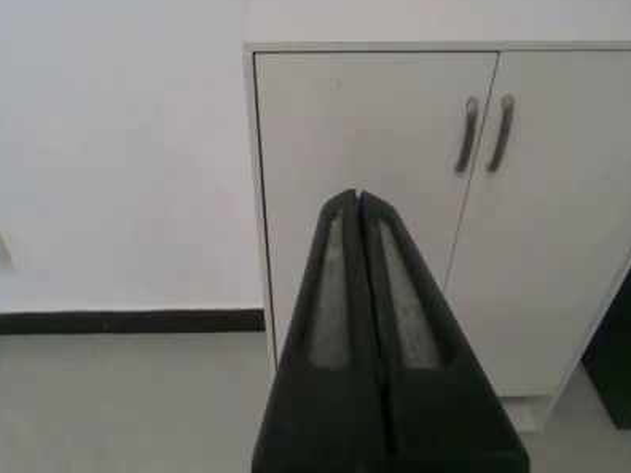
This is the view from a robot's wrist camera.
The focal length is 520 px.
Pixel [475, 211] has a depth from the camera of 737 millimeters.
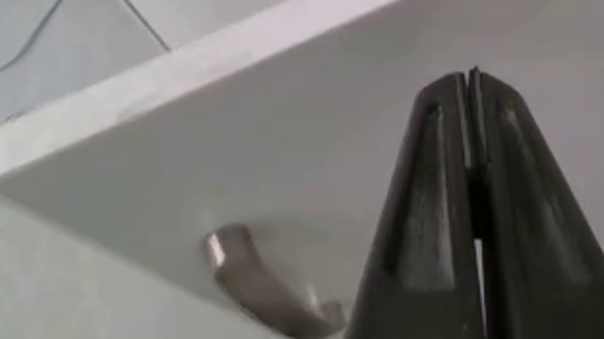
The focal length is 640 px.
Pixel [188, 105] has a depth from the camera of 129 millimeters.
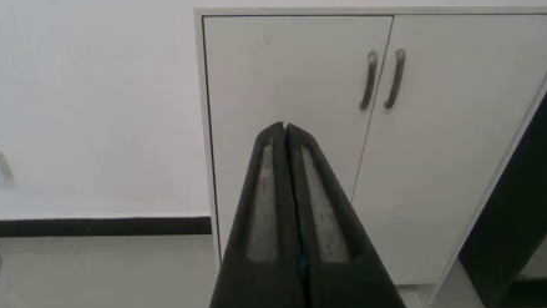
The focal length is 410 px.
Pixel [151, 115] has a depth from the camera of 1041 millimeters.
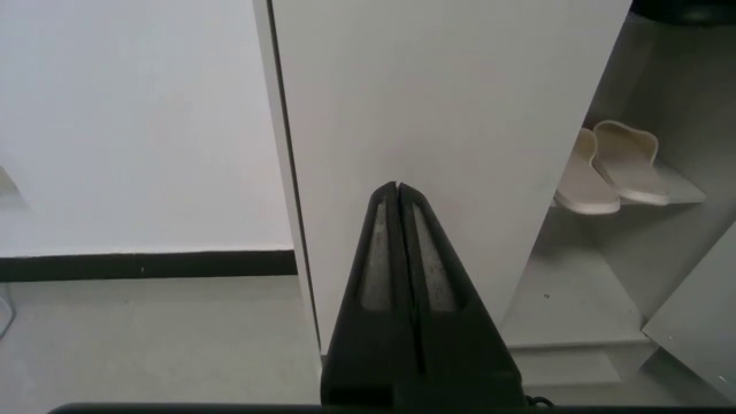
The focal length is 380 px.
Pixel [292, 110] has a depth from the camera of 317 millimeters.
